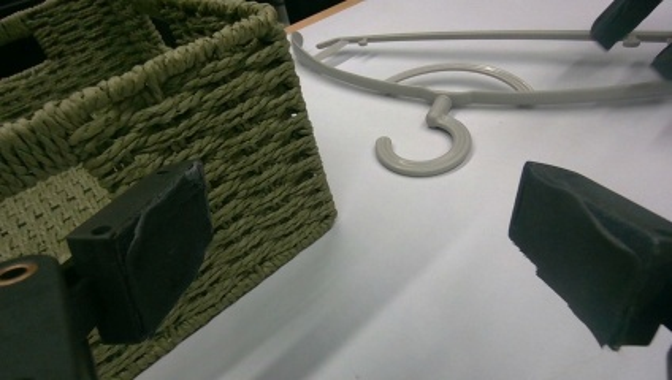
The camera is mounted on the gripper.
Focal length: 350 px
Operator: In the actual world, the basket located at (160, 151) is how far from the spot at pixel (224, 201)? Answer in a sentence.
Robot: The segment joining the basket located at (160, 151) and the spot at pixel (224, 201) has a length of 1.4 inches.
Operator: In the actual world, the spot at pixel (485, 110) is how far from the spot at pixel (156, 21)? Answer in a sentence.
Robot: The segment joining the spot at pixel (485, 110) and the spot at pixel (156, 21) has a length of 11.5 inches.
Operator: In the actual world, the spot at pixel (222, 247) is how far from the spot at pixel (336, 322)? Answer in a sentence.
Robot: The segment joining the spot at pixel (222, 247) and the spot at pixel (336, 322) has a length of 2.5 inches.
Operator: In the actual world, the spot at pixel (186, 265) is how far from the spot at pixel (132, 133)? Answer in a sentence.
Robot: The segment joining the spot at pixel (186, 265) and the spot at pixel (132, 133) has a length of 2.4 inches.
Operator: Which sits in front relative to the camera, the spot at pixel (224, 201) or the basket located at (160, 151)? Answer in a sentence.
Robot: Depth-wise, of the spot at pixel (224, 201) and the basket located at (160, 151), the nearer is the basket located at (160, 151).
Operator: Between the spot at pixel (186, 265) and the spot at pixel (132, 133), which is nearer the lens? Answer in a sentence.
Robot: Of the spot at pixel (132, 133) and the spot at pixel (186, 265), the lower depth value goes to the spot at pixel (186, 265).
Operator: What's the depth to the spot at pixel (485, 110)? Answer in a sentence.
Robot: The z-distance from the camera to the spot at pixel (485, 110) is 10.5 inches.
